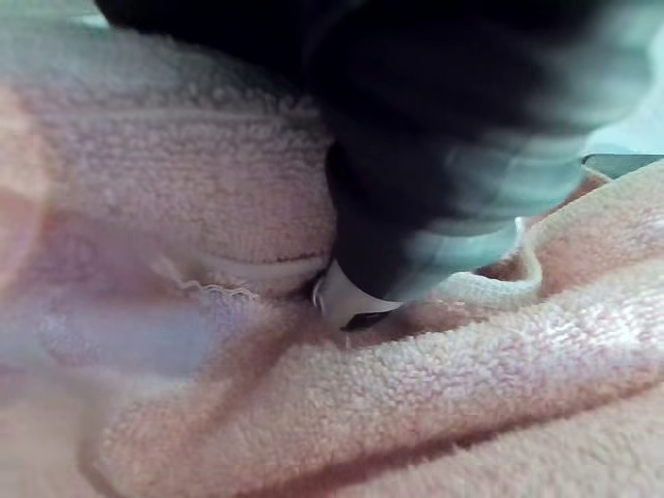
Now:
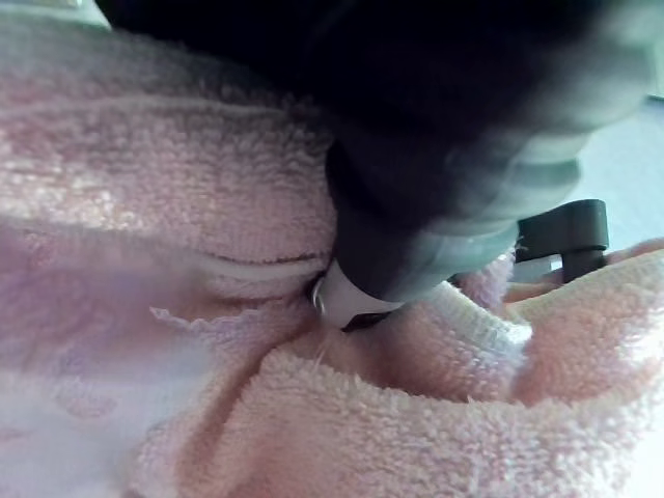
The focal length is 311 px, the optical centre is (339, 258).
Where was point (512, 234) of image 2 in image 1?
moved
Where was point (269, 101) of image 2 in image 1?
moved
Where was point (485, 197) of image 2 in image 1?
on the gripper
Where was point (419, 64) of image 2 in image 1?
on the gripper
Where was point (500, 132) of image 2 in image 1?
on the gripper
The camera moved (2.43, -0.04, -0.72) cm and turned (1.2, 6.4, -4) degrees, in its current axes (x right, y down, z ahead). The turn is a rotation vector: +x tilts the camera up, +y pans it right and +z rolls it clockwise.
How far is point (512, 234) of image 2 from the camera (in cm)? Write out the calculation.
In image 1: it moved, so can't triangulate
Depth by eye: about 8.3 cm
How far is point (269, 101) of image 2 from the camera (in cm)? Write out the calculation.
In image 1: it moved, so can't triangulate
Depth by eye: about 8.9 cm
